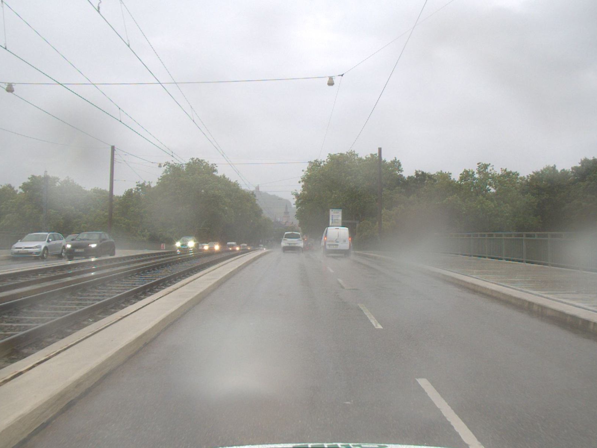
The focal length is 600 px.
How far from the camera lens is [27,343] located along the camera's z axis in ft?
23.9

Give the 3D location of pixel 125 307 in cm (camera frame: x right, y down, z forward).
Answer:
(-311, 144, 1091)

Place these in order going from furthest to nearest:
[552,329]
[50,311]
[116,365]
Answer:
[50,311] > [552,329] > [116,365]

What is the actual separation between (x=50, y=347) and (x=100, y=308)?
2704 millimetres

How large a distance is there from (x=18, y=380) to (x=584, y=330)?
8.28m

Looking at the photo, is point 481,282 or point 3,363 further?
point 481,282

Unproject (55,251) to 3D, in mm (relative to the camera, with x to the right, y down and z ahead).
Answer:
(-14100, 1519, 35181)

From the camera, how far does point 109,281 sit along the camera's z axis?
620 inches

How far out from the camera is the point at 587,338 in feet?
28.5

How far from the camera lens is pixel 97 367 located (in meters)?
5.98

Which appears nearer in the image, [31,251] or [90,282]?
[90,282]

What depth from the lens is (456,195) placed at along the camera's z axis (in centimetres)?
7626

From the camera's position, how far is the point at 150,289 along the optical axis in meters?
13.9

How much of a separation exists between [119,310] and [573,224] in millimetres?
59368

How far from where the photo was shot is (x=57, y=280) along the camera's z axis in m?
16.1

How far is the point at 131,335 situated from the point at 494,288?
31.1 feet

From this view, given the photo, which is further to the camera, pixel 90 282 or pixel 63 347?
pixel 90 282

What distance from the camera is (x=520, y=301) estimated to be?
40.5 feet

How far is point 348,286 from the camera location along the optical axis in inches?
602

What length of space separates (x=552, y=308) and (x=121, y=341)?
303 inches

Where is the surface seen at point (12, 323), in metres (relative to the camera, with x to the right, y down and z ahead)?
(-4.41, 1.46, 9.38)

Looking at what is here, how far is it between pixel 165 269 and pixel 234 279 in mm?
4788

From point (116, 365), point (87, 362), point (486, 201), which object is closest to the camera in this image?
point (87, 362)
